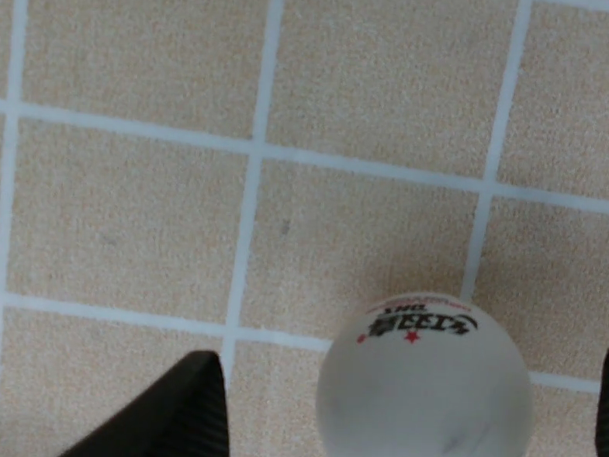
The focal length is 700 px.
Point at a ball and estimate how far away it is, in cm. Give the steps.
Location: (424, 391)
Edges: (317, 387), (531, 387)
Apparent size = 531 − 317 = 214 px
Physical size ≈ 3.8 cm
Depth = focal length × physical size / apparent size = 700 × 3.8 / 214 = 12.4 cm
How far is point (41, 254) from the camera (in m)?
0.145
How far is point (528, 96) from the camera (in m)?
0.143
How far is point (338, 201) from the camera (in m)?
0.145
